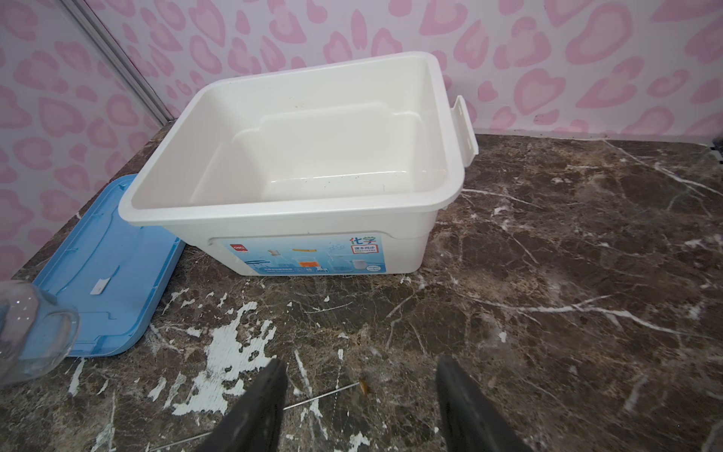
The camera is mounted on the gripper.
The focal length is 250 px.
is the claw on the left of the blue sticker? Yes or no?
No.
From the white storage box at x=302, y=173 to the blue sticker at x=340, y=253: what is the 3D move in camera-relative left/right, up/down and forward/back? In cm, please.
8.0 to the right; 11.8 down; 16.4 back
